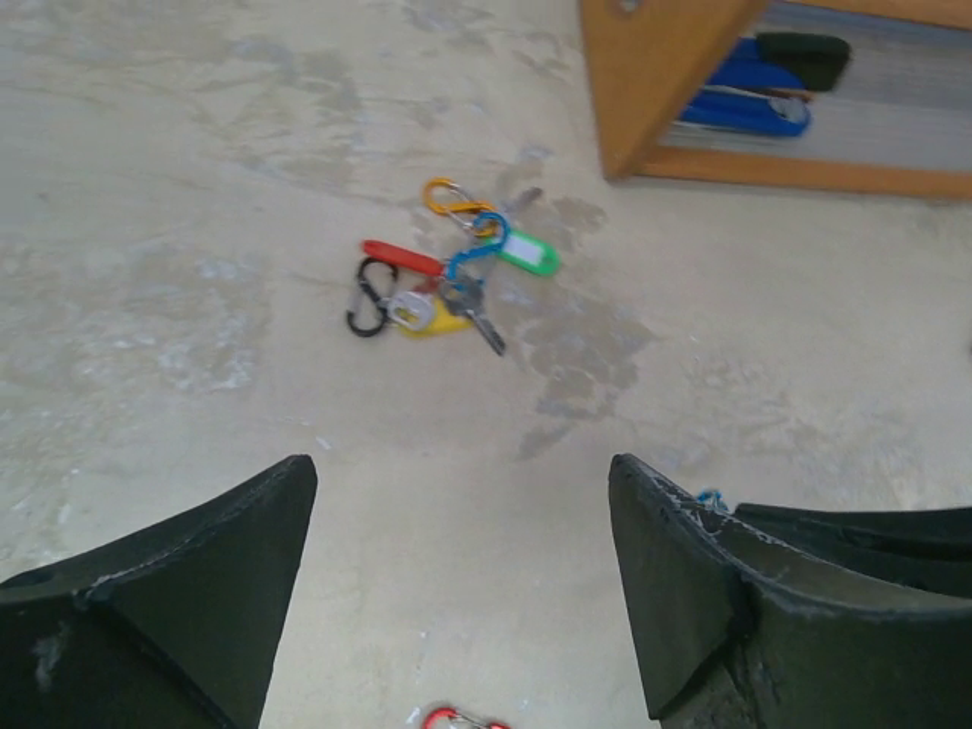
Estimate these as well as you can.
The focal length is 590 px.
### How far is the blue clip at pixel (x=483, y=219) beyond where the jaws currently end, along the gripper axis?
8.7 in

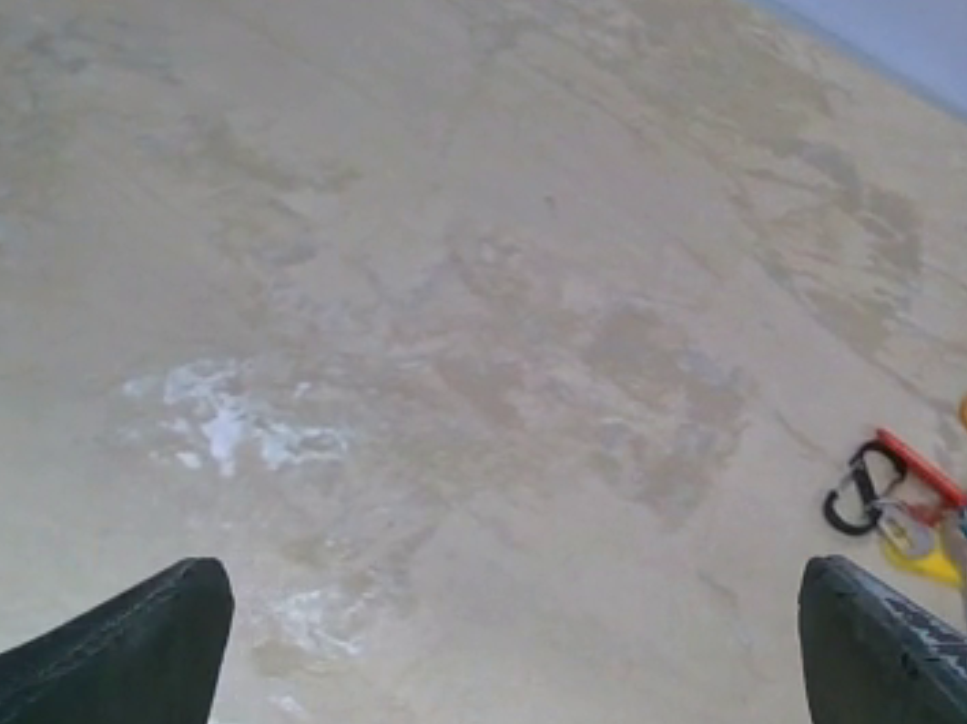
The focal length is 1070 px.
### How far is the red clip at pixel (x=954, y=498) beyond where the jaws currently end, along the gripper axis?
7.3 in

